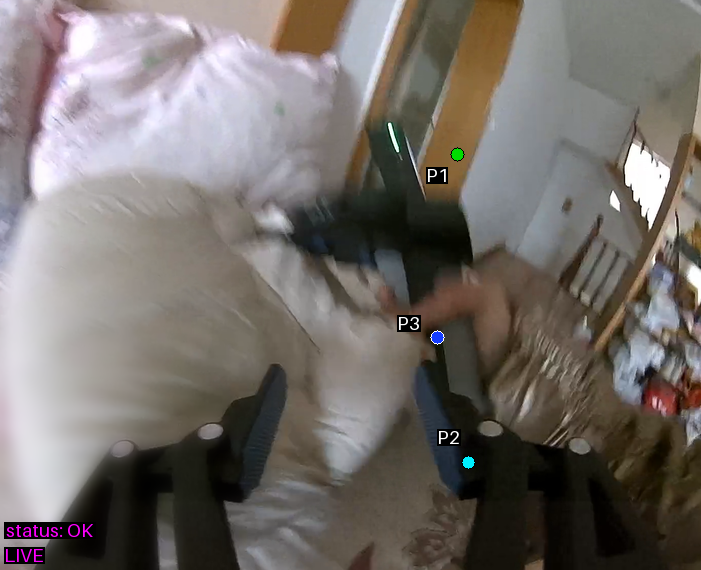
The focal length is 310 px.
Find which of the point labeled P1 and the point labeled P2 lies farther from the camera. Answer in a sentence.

The point labeled P1 is further.

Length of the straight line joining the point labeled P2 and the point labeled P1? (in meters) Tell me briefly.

approx 1.82 meters

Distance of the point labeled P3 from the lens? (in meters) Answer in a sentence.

The camera is 0.20 meters from the point labeled P3.

